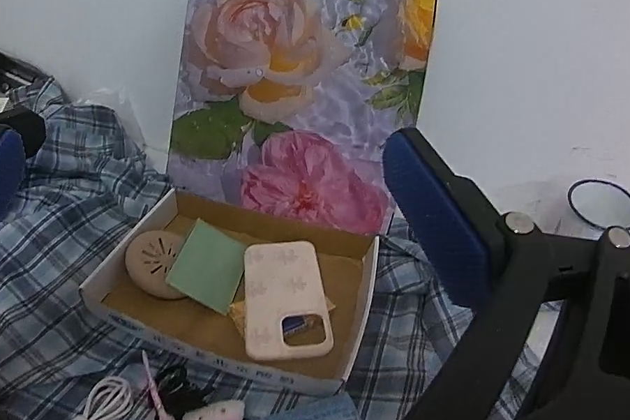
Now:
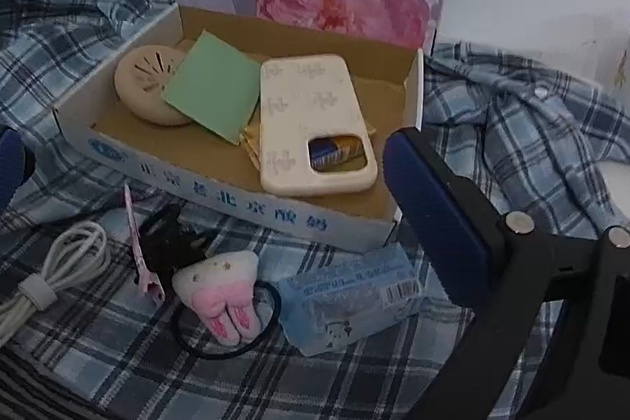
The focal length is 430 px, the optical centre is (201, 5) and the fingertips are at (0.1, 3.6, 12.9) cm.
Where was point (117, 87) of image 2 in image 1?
[128, 269]
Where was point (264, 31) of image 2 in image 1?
[248, 219]
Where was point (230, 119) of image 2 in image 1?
[220, 296]
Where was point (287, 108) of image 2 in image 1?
[265, 291]
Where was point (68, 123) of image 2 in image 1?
[89, 298]
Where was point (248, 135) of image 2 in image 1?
[235, 310]
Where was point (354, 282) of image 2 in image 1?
out of view
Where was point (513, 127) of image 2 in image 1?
[447, 300]
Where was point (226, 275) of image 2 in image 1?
[222, 416]
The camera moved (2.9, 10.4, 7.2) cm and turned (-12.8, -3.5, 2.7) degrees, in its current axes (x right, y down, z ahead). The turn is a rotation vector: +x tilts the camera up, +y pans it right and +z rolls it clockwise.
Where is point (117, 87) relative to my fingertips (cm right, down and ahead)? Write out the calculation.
Match in image 1: (128, 269)
Lens distortion: too large to triangulate
Depth: about 32.7 cm
Right of the camera: about -6.5 cm
Down from the camera: about 6.4 cm
Offset = (right, down, depth) - fingertips = (-6.5, 6.4, 32.7) - (0.1, 3.6, 12.9) = (-6.6, 2.8, 19.8) cm
Between the fingers? no
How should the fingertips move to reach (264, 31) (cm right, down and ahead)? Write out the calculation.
Match in image 1: (248, 219)
Lens distortion: too large to triangulate
Depth: about 39.1 cm
Right of the camera = (x - centre x) * depth / focal length = (264 - 201) * 39.1 / 430 = 5.7 cm
Down from the camera = (y - centre y) * depth / focal length = (31 - 5) * 39.1 / 430 = 2.4 cm
Offset = (right, down, depth) - fingertips = (5.7, 2.4, 39.1) - (0.1, 3.6, 12.9) = (5.6, -1.2, 26.2) cm
Between the fingers? no
